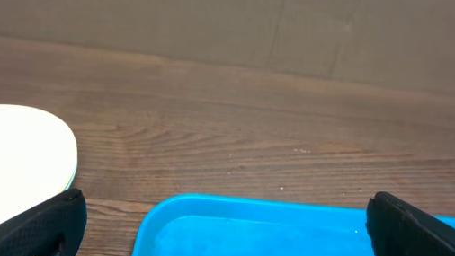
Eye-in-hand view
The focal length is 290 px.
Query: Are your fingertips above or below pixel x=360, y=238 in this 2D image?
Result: above
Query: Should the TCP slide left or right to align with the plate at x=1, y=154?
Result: left
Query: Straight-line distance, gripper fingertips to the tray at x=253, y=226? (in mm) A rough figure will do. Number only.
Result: 211
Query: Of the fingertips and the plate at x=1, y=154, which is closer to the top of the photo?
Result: the plate at x=1, y=154
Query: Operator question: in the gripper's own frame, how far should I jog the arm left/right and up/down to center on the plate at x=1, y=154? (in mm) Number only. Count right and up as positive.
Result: -224, -102
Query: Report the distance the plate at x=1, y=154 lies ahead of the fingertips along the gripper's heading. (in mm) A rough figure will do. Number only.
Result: 163
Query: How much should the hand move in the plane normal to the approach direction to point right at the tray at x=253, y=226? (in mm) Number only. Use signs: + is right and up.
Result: 25, -163
